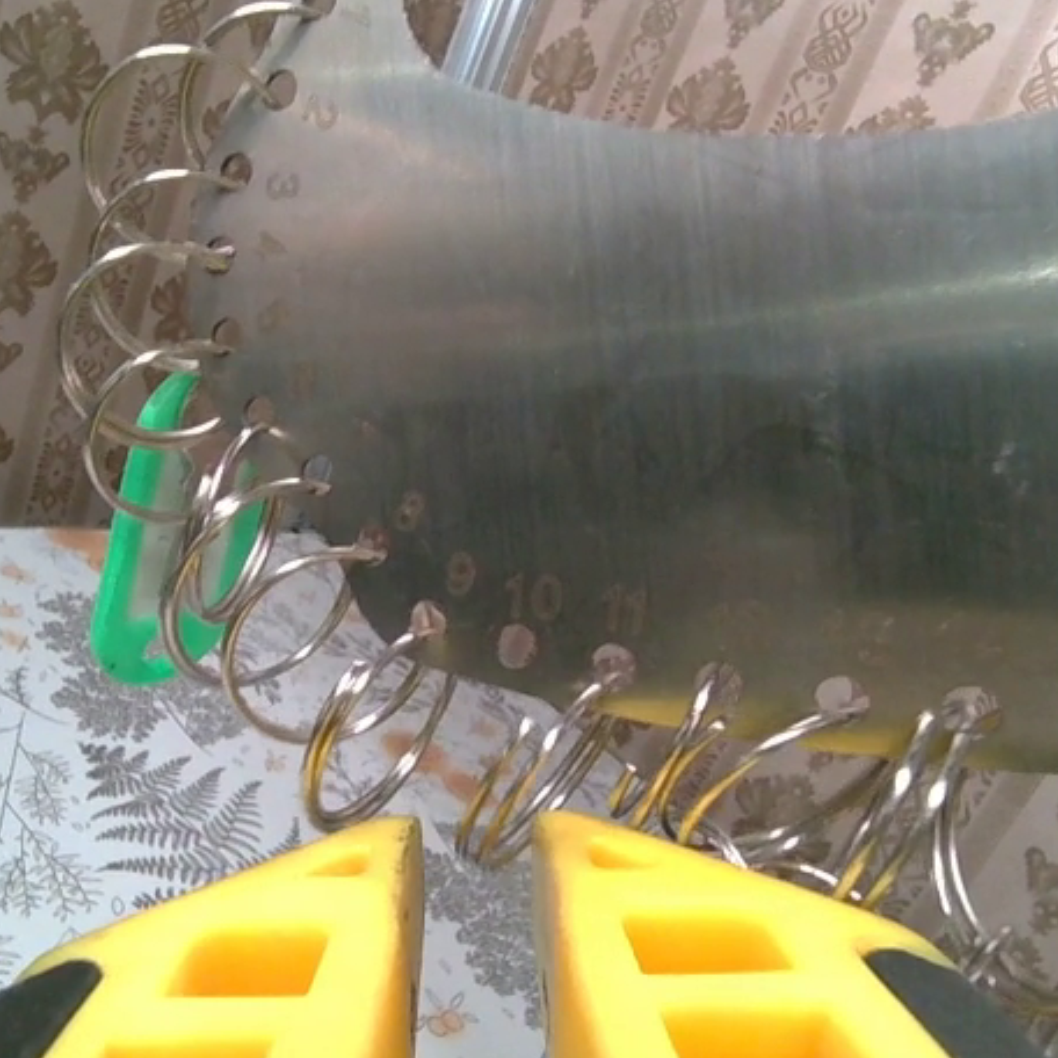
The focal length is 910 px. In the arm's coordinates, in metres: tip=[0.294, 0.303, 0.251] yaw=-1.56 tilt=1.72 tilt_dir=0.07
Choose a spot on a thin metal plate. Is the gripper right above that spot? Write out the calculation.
Thin metal plate: at (799, 411)
Where the gripper would land: (479, 855)
Error right in the picture ≈ 0.008 m
Error up in the picture ≈ -0.004 m
Picture right, in the arm's axes = (cos(yaw), sin(yaw)) = (cos(-1.56), sin(-1.56)) = (0.011, -1.000)
Picture up, in the arm's axes = (-sin(yaw), cos(yaw)) = (1.000, 0.011)
Move = error right × picture right + error up × picture up = 0.008 × (0.011, -1.000) + (-0.004) × (1.000, 0.011) = (-0.004, -0.008) m
New position = tip + move = (0.294, 0.303) + (-0.004, -0.008) = (0.290, 0.295) m
Length of the move = √((-0.004)² + (-0.008)²) = 0.009 m
Lined up (within 0.02 m)? 0.009 < 0.02, so yes
